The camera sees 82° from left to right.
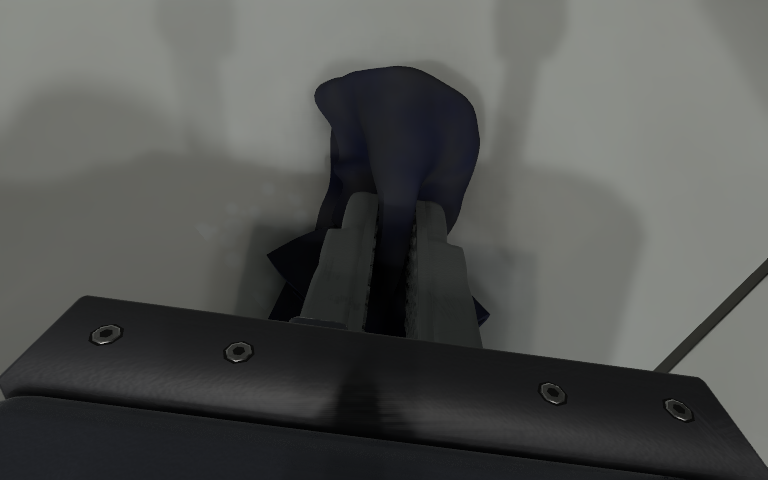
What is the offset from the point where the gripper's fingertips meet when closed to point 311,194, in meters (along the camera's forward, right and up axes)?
(0.016, -0.033, 0.011)

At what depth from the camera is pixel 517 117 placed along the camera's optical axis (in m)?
0.185

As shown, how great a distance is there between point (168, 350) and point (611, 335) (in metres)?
0.164

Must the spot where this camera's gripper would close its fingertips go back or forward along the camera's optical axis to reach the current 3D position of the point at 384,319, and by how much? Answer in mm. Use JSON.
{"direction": "back", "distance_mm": 30}

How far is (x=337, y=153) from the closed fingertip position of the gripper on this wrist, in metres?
0.039

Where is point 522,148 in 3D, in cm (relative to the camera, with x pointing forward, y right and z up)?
(18.4, 5.7, 3.8)

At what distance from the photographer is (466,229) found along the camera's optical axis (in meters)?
0.179

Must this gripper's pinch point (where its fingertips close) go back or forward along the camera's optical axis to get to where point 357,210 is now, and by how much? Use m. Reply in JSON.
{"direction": "back", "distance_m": 0.020}

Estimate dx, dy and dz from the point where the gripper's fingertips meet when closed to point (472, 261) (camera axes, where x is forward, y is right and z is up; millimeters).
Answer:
(14, 32, -16)

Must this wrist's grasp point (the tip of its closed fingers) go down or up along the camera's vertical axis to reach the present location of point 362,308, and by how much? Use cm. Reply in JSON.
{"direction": "down", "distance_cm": 2.3}

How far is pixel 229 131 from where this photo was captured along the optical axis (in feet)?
0.597

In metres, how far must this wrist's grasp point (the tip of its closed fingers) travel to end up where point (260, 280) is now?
0.058

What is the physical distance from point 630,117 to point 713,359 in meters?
0.103

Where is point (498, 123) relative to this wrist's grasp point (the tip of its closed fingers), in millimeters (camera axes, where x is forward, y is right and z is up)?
(21, 44, 41)

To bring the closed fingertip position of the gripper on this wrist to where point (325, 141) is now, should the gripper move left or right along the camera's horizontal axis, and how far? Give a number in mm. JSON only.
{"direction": "left", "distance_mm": 28}

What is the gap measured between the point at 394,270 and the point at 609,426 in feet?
0.259

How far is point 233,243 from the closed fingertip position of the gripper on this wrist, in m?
0.065

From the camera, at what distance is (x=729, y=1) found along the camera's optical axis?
0.194 meters

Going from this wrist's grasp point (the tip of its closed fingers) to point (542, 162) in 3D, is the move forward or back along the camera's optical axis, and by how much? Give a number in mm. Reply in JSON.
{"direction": "forward", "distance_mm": 20}

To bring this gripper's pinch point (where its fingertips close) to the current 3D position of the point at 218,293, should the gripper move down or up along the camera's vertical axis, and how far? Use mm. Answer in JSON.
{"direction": "down", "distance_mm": 28}
